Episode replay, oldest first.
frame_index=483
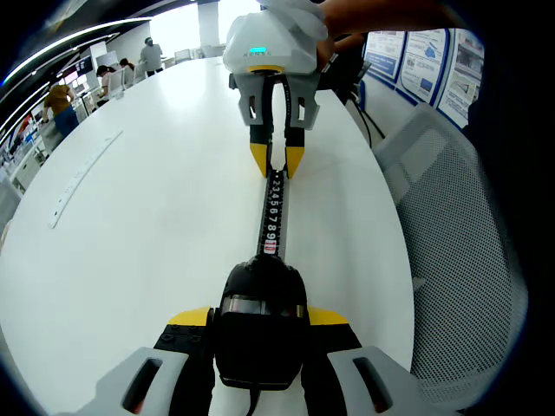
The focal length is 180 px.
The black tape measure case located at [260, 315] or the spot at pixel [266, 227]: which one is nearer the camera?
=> The black tape measure case located at [260, 315].
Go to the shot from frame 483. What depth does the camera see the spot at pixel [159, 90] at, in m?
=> Around 0.525 m.
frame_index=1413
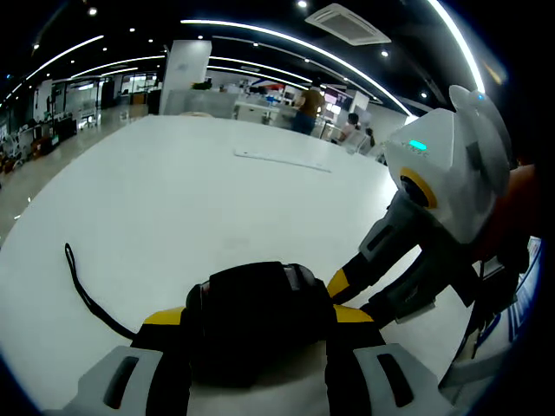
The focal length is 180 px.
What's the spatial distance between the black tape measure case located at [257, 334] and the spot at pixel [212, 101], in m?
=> Around 1.251 m.
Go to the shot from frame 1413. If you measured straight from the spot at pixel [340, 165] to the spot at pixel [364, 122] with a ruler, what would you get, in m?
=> Around 5.388 m.
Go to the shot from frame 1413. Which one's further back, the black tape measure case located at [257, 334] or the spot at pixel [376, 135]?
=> The spot at pixel [376, 135].
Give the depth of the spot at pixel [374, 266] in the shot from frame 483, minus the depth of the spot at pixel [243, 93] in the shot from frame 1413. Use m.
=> -4.401 m.
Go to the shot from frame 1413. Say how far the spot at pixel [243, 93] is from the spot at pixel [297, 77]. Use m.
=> Around 1.898 m.
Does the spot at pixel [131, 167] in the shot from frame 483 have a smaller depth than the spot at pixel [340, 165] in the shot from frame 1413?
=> Yep.
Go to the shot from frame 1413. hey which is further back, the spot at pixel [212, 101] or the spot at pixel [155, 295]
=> The spot at pixel [212, 101].
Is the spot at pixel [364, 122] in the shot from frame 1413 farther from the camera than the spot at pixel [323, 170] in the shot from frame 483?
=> Yep.
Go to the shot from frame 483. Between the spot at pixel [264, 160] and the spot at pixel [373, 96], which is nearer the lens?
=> The spot at pixel [264, 160].
